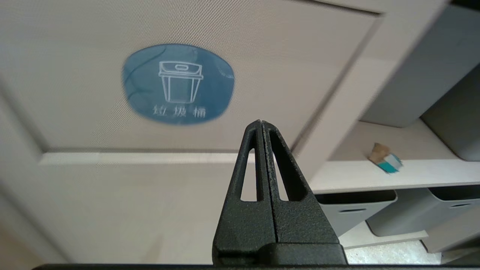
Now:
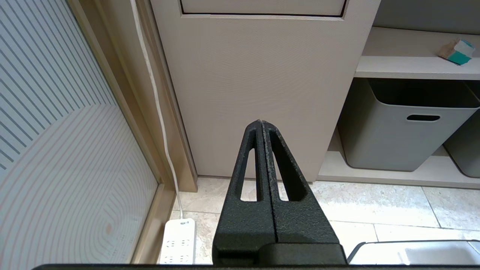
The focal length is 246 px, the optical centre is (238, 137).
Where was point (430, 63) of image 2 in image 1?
[363, 170]
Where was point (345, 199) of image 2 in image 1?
out of view
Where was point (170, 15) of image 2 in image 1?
[18, 163]
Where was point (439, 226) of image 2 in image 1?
out of view
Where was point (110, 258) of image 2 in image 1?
out of view
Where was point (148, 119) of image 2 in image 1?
out of view
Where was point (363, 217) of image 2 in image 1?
out of view
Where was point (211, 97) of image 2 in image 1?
[110, 231]
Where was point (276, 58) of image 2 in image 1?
[204, 193]
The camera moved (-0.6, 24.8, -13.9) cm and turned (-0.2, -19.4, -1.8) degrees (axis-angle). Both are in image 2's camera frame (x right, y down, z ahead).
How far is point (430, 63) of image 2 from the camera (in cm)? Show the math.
In image 1: (363, 170)
Lens distortion: small
Corrected for the turn = (363, 170) rotated by (0.2, 19.4, 1.8) degrees = (494, 185)
Disparity in y = 185 - 63 = 122 px
Pixels from centre = 185 - 137 = 48 px
Depth = (focal length · move down - pixels from centre · move ahead) / disparity = (246 · 24.8 - 48 · (-13.9)) / 122 = (6100.8 - (-667.2)) / 122 = 6768 / 122 = 55.5 cm
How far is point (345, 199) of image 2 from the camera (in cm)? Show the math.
In image 1: out of view, so can't triangulate
Depth by eye ≈ 81.4 cm
